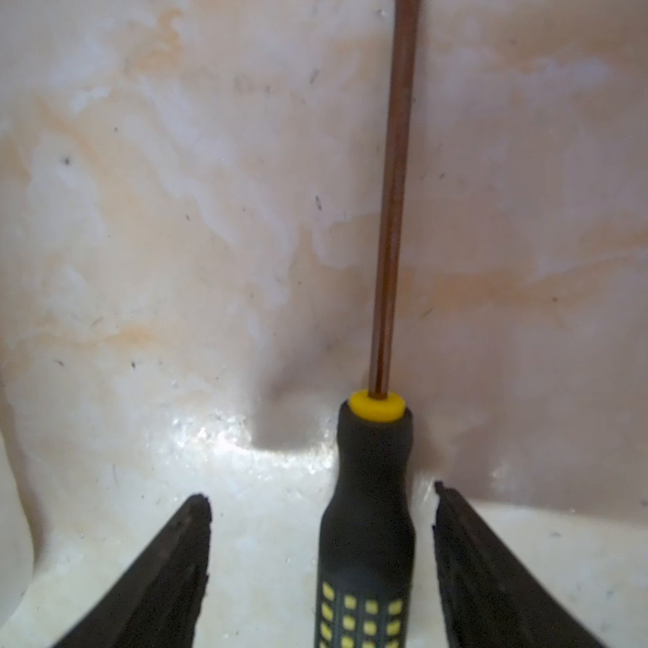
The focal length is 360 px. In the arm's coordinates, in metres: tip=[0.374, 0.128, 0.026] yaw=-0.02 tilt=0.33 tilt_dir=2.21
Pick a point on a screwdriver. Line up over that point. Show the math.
Screwdriver: at (364, 532)
Where the gripper would land: (332, 531)
Offset right in the picture ≈ 0.008 m
Offset up in the picture ≈ 0.007 m
Picture right, in the arm's axes = (cos(yaw), sin(yaw)) = (cos(-0.02), sin(-0.02)) = (1.000, -0.020)
Picture up, in the arm's axes = (-sin(yaw), cos(yaw)) = (0.020, 1.000)
Move = offset right × picture right + offset up × picture up = 0.008 × (1.000, -0.020) + 0.007 × (0.020, 1.000) = (0.008, 0.007) m
Goal = tip + move = (0.374, 0.128) + (0.008, 0.007) = (0.382, 0.135) m
Distance to move = √(0.008² + 0.007²) = 0.011 m
Lined up to begin with (within 0.02 m)? 0.011 < 0.02, so yes
